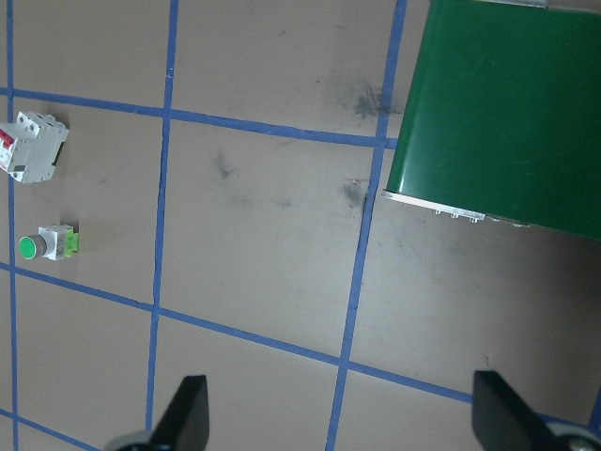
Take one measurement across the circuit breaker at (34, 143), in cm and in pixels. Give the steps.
True span ≈ 8.3 cm
Opposite edges: (34, 113), (34, 181)
Apparent span = 181 - 113 = 68 px
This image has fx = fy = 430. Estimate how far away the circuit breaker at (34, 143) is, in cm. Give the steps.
Distance = focal length · true span / apparent span = 430 · 8.3 / 68 = 52.5 cm
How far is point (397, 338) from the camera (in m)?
0.45
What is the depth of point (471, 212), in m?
0.34
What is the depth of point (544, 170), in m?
0.32
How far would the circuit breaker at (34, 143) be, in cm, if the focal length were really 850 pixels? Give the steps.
Distance = focal length · true span / apparent span = 850 · 8.3 / 68 = 103.8 cm
